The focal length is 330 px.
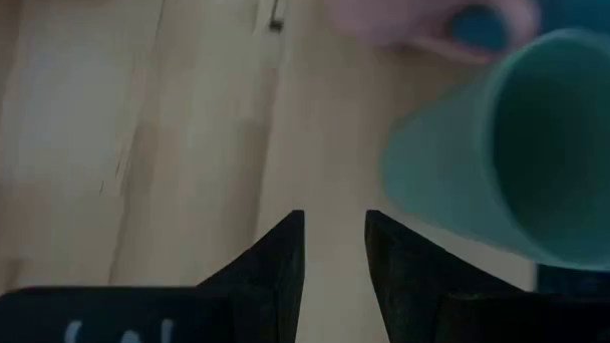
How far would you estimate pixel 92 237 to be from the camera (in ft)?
0.99

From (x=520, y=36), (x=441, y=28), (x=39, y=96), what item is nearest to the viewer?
(x=520, y=36)

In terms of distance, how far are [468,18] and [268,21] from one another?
0.764 ft

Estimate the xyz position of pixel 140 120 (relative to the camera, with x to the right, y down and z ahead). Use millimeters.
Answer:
(-158, -49, 315)

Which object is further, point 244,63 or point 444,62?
point 244,63

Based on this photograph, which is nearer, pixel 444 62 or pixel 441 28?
pixel 441 28

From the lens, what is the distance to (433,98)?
0.22m

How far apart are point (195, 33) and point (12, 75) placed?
0.17 meters

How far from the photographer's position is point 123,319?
0.04 metres

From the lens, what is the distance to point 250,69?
1.117ft

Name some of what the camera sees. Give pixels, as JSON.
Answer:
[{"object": "green mug", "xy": [518, 159]}]

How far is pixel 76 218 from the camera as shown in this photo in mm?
299

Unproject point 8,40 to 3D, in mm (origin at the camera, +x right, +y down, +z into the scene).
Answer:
(-267, -118, 295)

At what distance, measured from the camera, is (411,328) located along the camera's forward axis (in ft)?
0.23

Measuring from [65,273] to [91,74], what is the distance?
0.18 meters

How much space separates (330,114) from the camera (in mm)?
203

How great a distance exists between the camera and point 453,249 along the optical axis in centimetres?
21.4

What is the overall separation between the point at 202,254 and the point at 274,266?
278 millimetres
